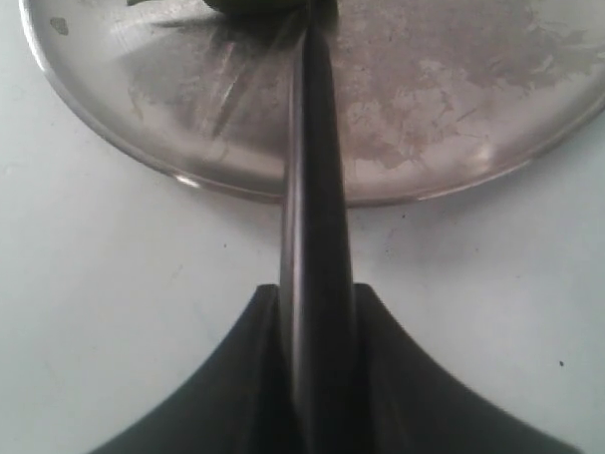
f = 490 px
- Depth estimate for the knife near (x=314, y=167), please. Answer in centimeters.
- 11.0 centimeters.
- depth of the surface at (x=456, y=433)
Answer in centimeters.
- It's about 6.1 centimeters away.
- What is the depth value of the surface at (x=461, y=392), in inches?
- The surface at (x=461, y=392) sits about 2.9 inches away.
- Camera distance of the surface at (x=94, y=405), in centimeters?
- It's about 15.9 centimeters away.
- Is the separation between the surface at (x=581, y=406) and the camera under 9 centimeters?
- no
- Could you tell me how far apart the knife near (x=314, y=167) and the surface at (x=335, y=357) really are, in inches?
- My estimate is 1.7 inches.
